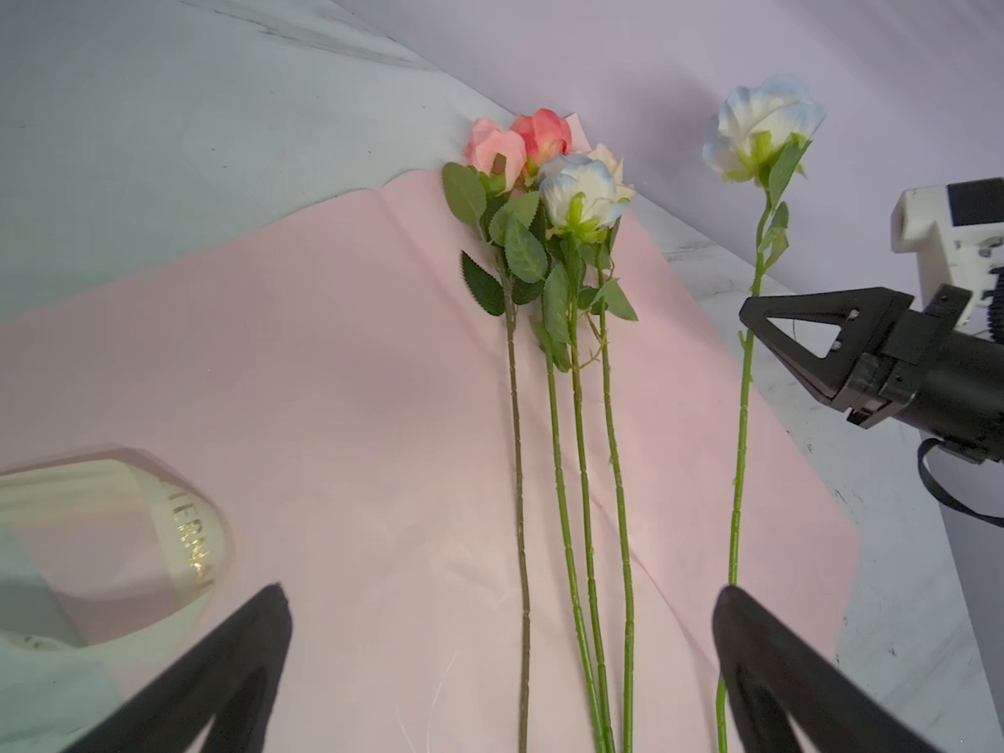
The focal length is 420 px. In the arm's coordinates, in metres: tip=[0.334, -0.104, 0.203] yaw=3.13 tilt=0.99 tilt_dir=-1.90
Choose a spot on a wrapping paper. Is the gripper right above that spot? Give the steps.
Wrapping paper: pixel (288, 369)
Where the gripper would land: (362, 602)
Error right in the image ~ -0.061 m
Error up in the image ~ 0.122 m
Image right, in the arm's axes = (cos(yaw), sin(yaw)) = (cos(3.13), sin(3.13)) = (-1.000, 0.012)
Image up, in the arm's axes = (-sin(yaw), cos(yaw)) = (-0.012, -1.000)
Move = error right * image right + error up * image up = -0.061 * (-1.000, 0.012) + 0.122 * (-0.012, -1.000) = (0.060, -0.123) m
Goal = tip + move = (0.334, -0.104) + (0.060, -0.123) = (0.394, -0.227) m
Length of the move = sqrt(0.060**2 + (-0.123)**2) = 0.137 m
Lined up (within 0.02 m)? 0.137 >= 0.02, so no
